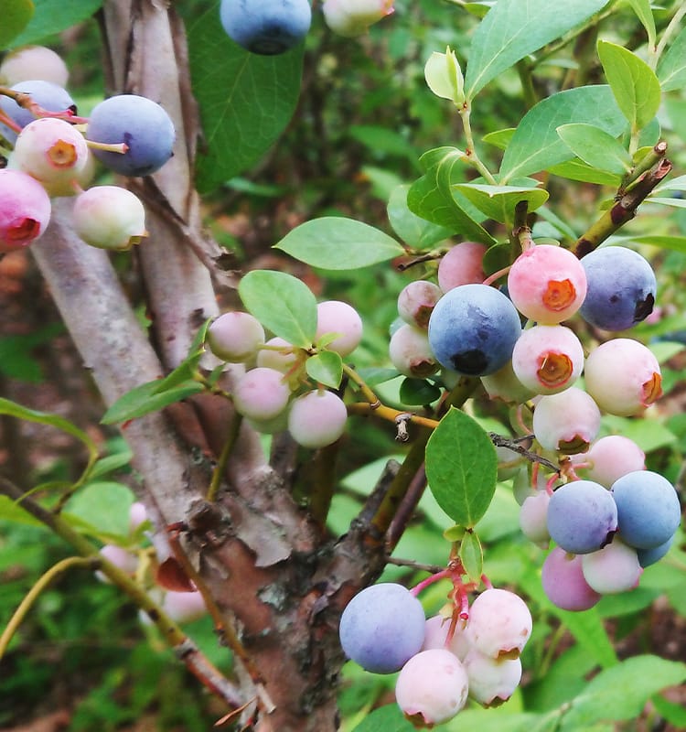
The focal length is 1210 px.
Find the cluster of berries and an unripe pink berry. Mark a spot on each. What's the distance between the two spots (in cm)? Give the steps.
Cluster of berries: pixel (438, 648), depth: about 21.4 cm
Unripe pink berry: pixel (547, 284), depth: about 19.6 cm
Gap in the image plane: about 6.5 cm
Depth gap = 21.4 - 19.6 = 1.8 cm
Straight-line distance = sqrt(gap in the image plane^2 + depth gap^2) = sqrt(6.5^2 + 1.8^2) = 6.7 cm
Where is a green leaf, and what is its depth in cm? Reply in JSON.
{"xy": [338, 243], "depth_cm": 24.8}
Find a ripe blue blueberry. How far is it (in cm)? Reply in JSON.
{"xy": [474, 329], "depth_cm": 20.1}
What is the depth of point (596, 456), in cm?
22.8
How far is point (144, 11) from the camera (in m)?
0.266
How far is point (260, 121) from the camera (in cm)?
28.9
